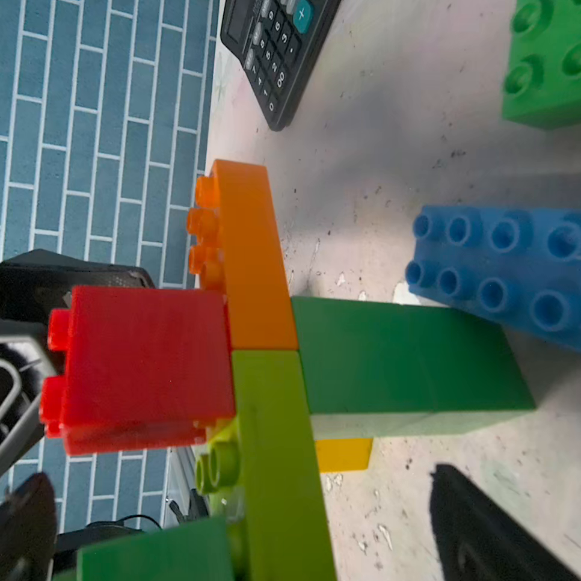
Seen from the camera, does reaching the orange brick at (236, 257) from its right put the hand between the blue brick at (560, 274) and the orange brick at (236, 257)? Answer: yes
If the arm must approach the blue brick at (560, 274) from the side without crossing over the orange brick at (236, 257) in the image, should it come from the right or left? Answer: right
